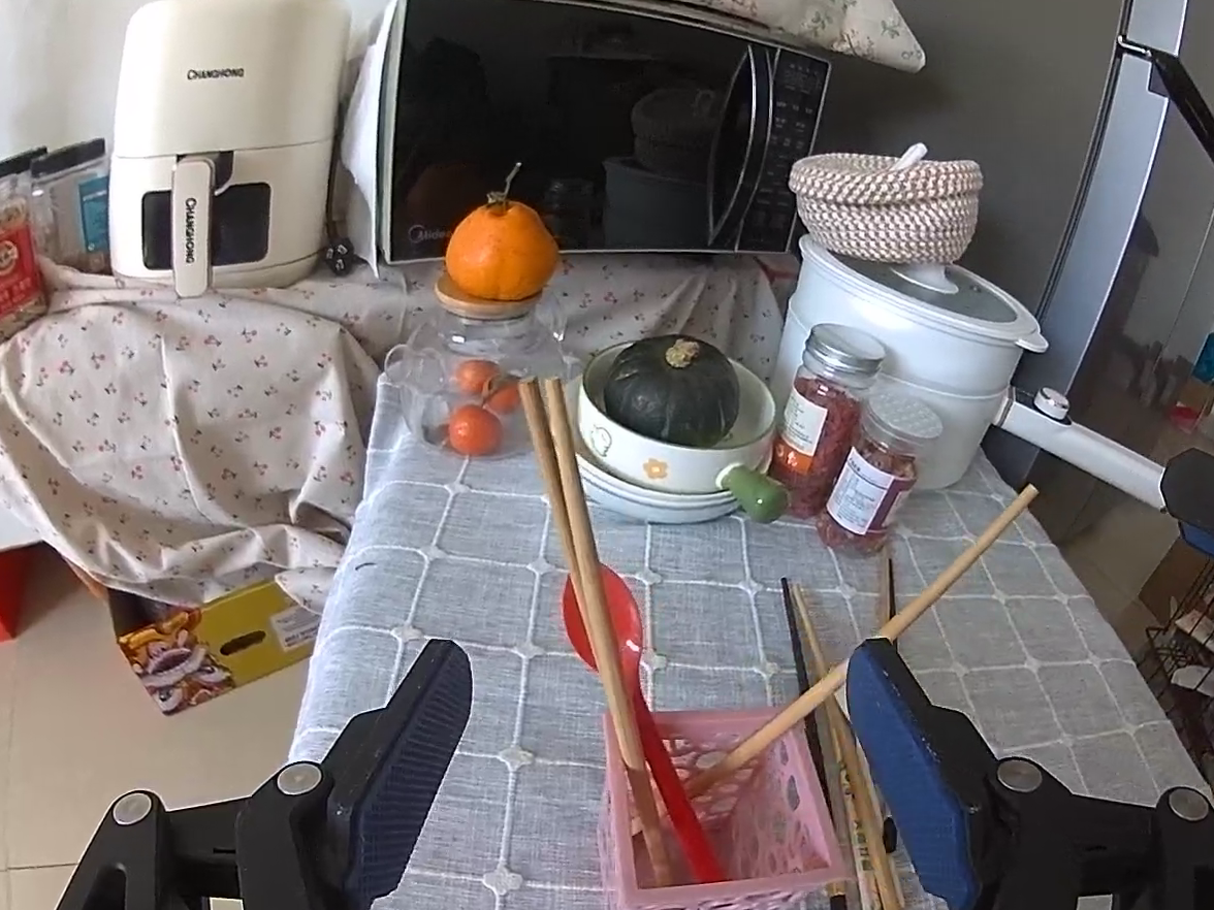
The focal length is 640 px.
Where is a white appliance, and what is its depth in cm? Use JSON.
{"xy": [225, 110], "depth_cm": 37.0}
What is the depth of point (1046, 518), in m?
0.844
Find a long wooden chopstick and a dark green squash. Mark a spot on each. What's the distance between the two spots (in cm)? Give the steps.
Long wooden chopstick: at (827, 683), depth: about 22.0 cm
Dark green squash: at (672, 390), depth: about 43.8 cm
Difference in the image plane: about 14.8 cm
Depth difference = 43.8 - 22.0 = 21.8 cm
Total distance = sqrt(difference in the image plane^2 + depth difference^2) = sqrt(14.8^2 + 21.8^2) = 26.3 cm
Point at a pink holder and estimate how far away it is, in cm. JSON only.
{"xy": [764, 818], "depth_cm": 23.9}
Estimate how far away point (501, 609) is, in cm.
37.9
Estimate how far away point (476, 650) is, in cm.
34.9
